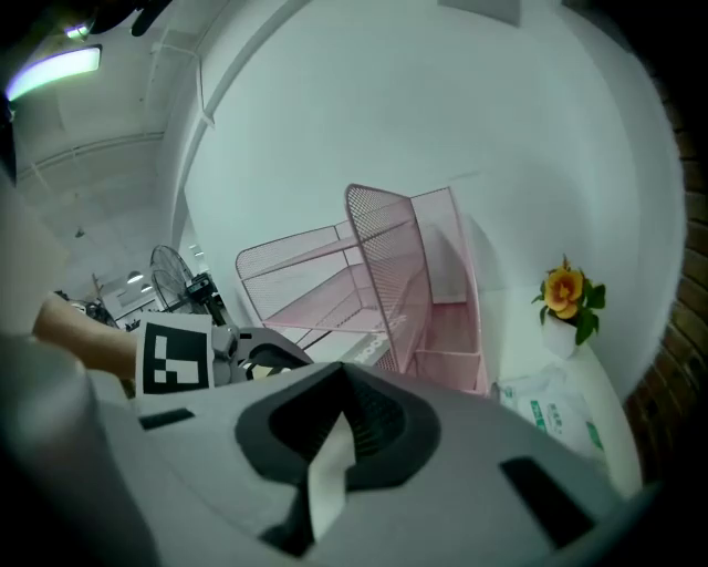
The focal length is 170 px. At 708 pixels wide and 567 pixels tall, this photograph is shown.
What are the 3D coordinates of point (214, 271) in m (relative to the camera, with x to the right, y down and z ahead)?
(-1.276, -0.104, 1.341)

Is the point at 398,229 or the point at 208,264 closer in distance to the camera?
the point at 398,229

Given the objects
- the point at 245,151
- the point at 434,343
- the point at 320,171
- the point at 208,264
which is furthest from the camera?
the point at 208,264

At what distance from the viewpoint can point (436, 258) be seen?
39.0cm

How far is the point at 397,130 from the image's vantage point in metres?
0.330

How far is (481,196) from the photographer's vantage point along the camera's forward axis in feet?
1.001

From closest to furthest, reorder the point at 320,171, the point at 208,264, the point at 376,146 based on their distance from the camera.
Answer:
the point at 376,146, the point at 320,171, the point at 208,264

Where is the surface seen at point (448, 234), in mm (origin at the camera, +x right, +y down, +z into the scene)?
(242, -117, 360)

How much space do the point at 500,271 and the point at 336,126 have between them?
2.011 ft

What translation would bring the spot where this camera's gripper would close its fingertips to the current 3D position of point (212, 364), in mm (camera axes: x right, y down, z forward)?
(-108, 17, 4)

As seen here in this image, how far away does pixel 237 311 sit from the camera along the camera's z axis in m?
1.364

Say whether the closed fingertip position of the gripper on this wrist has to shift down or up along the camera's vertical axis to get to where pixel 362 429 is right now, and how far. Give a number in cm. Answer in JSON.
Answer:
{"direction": "down", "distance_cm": 3.1}

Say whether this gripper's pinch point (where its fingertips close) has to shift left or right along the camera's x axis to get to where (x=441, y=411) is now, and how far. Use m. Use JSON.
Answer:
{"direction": "right", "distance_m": 0.044}

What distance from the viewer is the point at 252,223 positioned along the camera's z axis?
0.754 m

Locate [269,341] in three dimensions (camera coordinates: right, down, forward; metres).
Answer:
(-0.099, 0.074, 0.192)

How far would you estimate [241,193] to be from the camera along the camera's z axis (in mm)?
715

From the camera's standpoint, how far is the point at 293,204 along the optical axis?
586 mm

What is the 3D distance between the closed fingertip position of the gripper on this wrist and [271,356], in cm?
13.2

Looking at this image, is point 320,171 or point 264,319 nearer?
point 264,319

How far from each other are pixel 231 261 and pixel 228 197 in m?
0.446

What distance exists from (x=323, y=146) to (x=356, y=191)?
1.571 feet

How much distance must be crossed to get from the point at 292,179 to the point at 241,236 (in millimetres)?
527

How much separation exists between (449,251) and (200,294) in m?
1.346

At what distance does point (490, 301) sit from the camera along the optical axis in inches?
13.38

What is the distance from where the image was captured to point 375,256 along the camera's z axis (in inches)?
5.53

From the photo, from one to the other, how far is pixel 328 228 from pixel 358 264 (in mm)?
140

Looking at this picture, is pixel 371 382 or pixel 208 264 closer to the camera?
pixel 371 382
